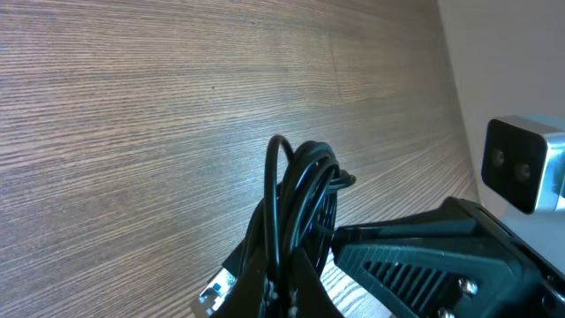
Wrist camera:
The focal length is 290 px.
(1) Let me check the distance from point x=218, y=228 to point x=209, y=105. Answer in centimeters.
Solution: 11.6 centimeters
(2) What's the camera depth reading for point x=238, y=117 (centimeters)?
Solution: 29.3 centimeters
(3) Under 48 centimeters from the camera, point x=138, y=84?
Solution: Yep
(4) I'm wondering how far point x=152, y=72 is from point x=140, y=62. Answer in centimeters.
Solution: 1.2 centimeters
(5) So how far away from us is point x=152, y=72 in this picture (centimeters)?
Solution: 24.3 centimeters
(6) Identify the one closer to the camera: point x=416, y=62 or point x=209, y=105.
Solution: Point x=209, y=105
(7) depth from camera for point x=218, y=228
Answer in centimeters.
Solution: 26.6 centimeters
(8) How much distance lies between point x=138, y=84 and point x=238, y=117, point to point (centimeters)?
Solution: 9.6 centimeters
